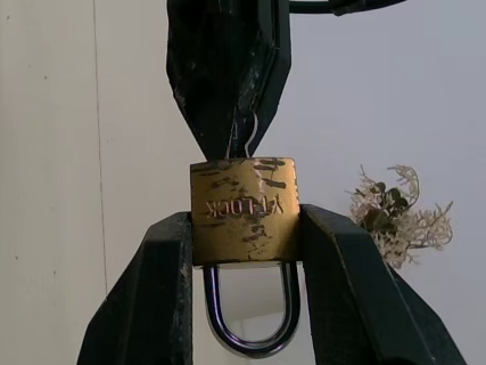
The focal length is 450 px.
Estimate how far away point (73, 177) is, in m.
0.323
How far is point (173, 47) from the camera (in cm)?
11.9
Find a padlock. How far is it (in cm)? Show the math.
Position in the image: (244, 196)
Endpoints: (243, 159), (249, 357)
Size in pixels = √((249 - 243)² + (357 - 159)²) = 198 px
Actual size ≈ 4.3 cm
Distance = focal length · actual size / size in pixels = 450 · 4.3 / 198 = 9.8 cm
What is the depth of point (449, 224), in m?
0.565
